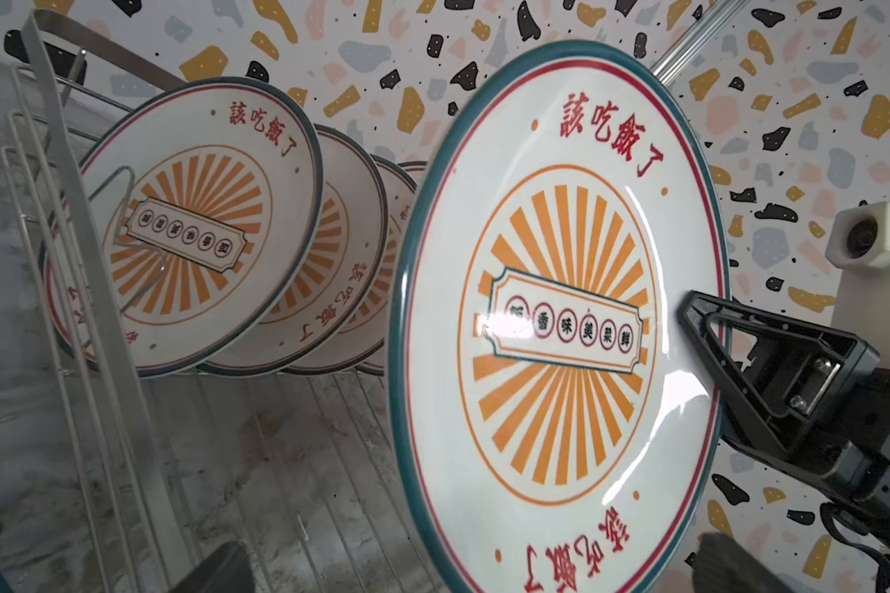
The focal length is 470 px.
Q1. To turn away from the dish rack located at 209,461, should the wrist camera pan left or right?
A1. right

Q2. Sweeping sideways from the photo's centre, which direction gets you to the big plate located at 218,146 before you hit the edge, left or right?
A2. left

